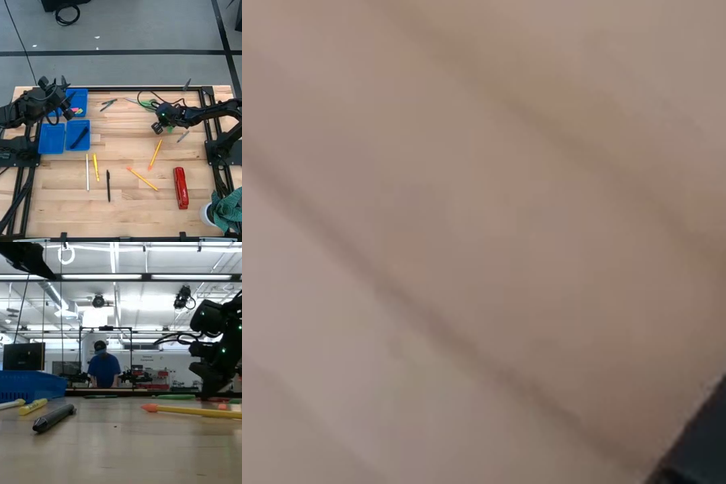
**Question:** depth of the spot at (411, 166)
I need it in centimeters.
**Answer:** 12.2 cm.

**Question:** So is the spot at (366, 172) further from the camera than 21 cm, would you say? True or false?
**Answer:** False.

**Question:** Say the depth of the spot at (340, 59). I need it in centimeters.
**Answer:** 12.5 cm.

**Question:** What is the distance between the camera and the spot at (692, 398) in centimeters?
**Answer:** 11.2 cm.

**Question:** Please verify whether the lens is less than 8 cm from the spot at (405, 211). True or false?
**Answer:** False.

**Question:** For this image, determine the depth of the spot at (530, 20). I need it in centimeters.
**Answer:** 12.3 cm.

**Question:** How far away does the spot at (427, 275) sit from the point where this was shot in centimeters?
**Answer:** 11.9 cm.

